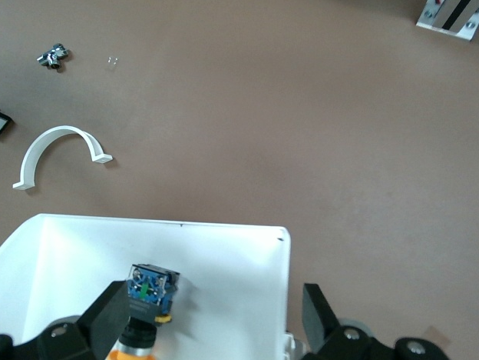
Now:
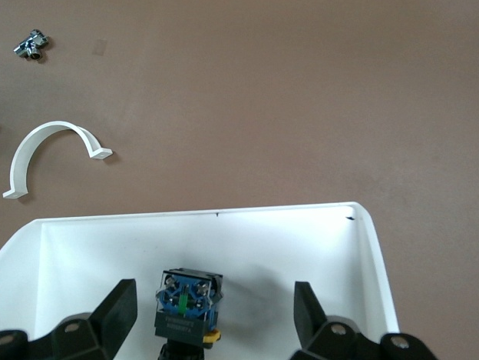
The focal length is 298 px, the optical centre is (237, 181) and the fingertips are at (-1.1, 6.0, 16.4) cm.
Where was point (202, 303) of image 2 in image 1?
[158, 291]
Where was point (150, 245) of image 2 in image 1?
[128, 243]
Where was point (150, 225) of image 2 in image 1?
[129, 228]
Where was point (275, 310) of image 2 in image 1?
[216, 303]
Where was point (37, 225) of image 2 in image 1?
[40, 218]
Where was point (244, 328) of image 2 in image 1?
[192, 315]
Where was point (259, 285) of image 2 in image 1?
[206, 283]
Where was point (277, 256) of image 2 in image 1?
[222, 262]
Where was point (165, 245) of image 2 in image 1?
[139, 245]
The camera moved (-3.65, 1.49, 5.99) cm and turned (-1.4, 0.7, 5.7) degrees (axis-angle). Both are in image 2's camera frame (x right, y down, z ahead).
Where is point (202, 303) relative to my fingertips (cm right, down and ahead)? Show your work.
Match in image 1: (158, 291)
Lens distortion: small
Corrected for the turn = (158, 291) rotated by (1.4, -0.7, -5.7) degrees = (166, 291)
Disparity in x = 166 − 202 = -36 px
Pixels from centre = 166 − 237 = -71 px
Depth = (focal length × move right − pixels from centre × move ahead) / disparity = (298 × (-3.65) − (-71) × 5.99) / (-36) = (-1087.7 − (-425.29)) / (-36) = -662.41 / (-36) = 18.4 cm
Right of the camera = (x − centre x) × depth / focal length = (202 − 237) × 18.4 / 298 = -2.2 cm
Down from the camera = (y − centre y) × depth / focal length = (303 − 181) × 18.4 / 298 = 7.5 cm
Offset = (right, down, depth) − fingertips = (-2.2, 7.5, 18.4) − (-1.1, 6.0, 16.4) = (-1.1, 1.5, 2.0) cm
If I closed now, would that point be between the fingertips? no
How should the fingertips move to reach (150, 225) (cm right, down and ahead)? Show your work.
Match in image 1: (129, 228)
Lens distortion: small
Corrected for the turn = (129, 228) rotated by (1.4, -0.7, -5.7) degrees = (130, 231)
Disparity in x = 130 − 150 = -20 px
Pixels from centre = 130 − 237 = -107 px
Depth = (focal length × move right − pixels from centre × move ahead) / disparity = (298 × (-3.65) − (-107) × 5.99) / (-20) = (-1087.7 − (-640.93)) / (-20) = -446.77 / (-20) = 22.3 cm
Right of the camera = (x − centre x) × depth / focal length = (150 − 237) × 22.3 / 298 = -6.5 cm
Down from the camera = (y − centre y) × depth / focal length = (225 − 181) × 22.3 / 298 = 3.3 cm
Offset = (right, down, depth) − fingertips = (-6.5, 3.3, 22.3) − (-1.1, 6.0, 16.4) = (-5.4, -2.7, 5.9) cm
If I closed now, would that point be between the fingertips? no
